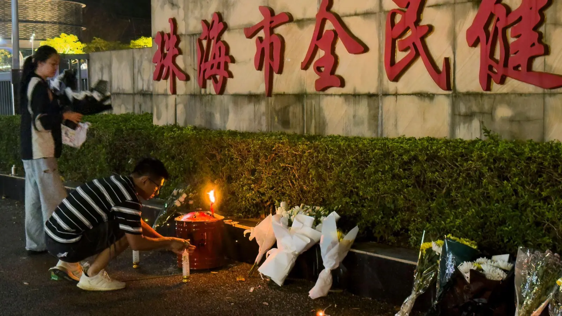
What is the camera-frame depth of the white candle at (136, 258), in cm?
611.3
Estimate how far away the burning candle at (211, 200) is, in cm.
590.2
